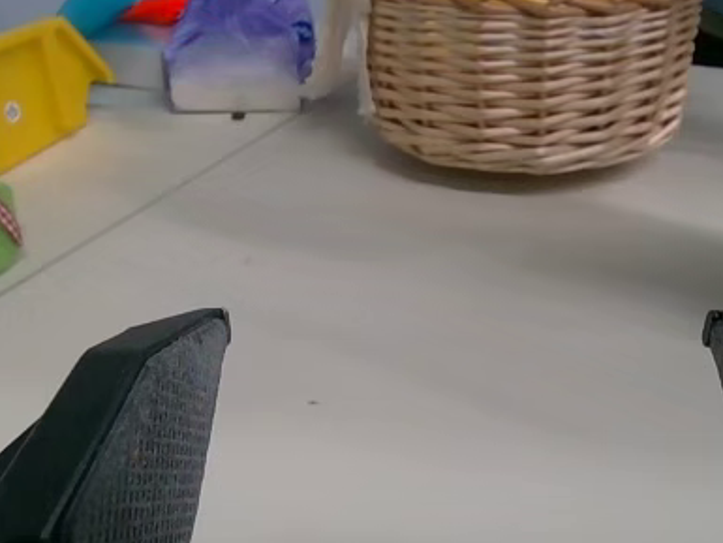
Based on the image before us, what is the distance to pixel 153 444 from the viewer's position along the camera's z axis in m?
0.076

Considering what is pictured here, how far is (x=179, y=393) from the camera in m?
0.085

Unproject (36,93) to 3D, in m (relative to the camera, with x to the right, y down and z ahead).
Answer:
(-0.204, -0.113, 0.479)

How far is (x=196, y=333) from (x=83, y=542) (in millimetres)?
33

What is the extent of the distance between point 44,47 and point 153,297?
23.3 cm

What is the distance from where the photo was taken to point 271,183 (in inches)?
17.03

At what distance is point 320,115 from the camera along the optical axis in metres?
0.535

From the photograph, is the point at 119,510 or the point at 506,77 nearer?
the point at 119,510

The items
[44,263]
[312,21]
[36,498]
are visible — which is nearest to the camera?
[36,498]

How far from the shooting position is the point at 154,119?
53.9 centimetres

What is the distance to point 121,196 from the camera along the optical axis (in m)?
0.425

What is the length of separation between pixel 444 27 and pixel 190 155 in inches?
7.41

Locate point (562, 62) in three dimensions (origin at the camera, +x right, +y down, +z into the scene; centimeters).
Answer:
(9.9, -10.3, 36.3)

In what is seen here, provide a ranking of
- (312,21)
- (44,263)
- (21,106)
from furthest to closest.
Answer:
1. (312,21)
2. (21,106)
3. (44,263)

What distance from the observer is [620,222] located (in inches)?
14.85

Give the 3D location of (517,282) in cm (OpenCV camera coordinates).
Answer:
(6.9, 0.5, 32.7)

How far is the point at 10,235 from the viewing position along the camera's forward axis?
35.6cm

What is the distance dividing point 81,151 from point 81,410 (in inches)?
17.97

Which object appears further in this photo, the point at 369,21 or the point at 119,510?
the point at 369,21

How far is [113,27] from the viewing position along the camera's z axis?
0.591 metres

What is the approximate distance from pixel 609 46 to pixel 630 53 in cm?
1.4

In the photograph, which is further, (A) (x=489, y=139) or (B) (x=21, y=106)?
(B) (x=21, y=106)
